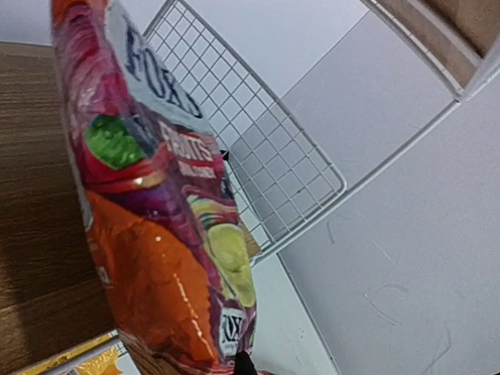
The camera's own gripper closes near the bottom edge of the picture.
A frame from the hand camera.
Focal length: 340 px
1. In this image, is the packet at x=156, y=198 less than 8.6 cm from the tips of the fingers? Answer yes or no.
Yes
